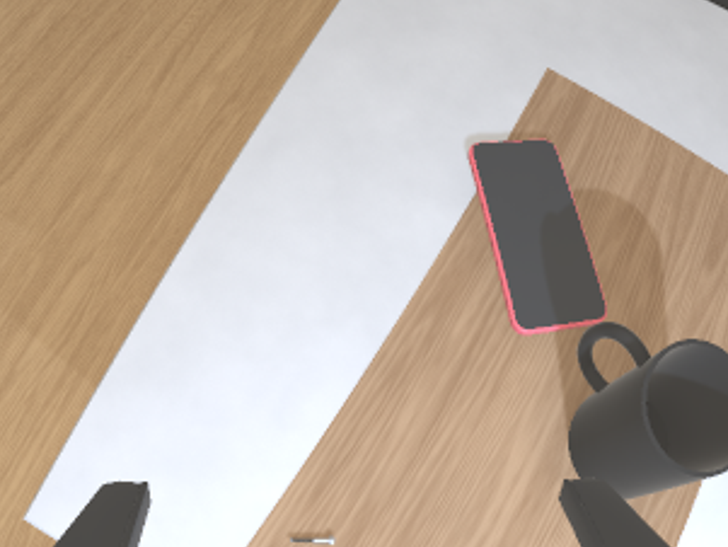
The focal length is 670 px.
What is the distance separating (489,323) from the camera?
450 millimetres

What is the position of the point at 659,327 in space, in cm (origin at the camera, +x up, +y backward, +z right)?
(-4.3, -46.3, 21.7)

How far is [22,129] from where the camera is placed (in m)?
1.35

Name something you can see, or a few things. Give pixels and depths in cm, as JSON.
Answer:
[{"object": "phone", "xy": [535, 235], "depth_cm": 47.2}, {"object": "mug", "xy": [680, 407], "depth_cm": 40.7}]

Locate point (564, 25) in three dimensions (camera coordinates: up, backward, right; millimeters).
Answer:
(228, -581, 191)

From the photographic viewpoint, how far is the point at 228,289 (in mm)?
438

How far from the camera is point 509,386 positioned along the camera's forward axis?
433 millimetres

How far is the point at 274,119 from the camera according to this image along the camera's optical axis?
49.8 centimetres

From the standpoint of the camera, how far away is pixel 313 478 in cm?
39.5

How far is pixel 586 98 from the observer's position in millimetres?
545

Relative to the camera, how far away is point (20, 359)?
1152 millimetres
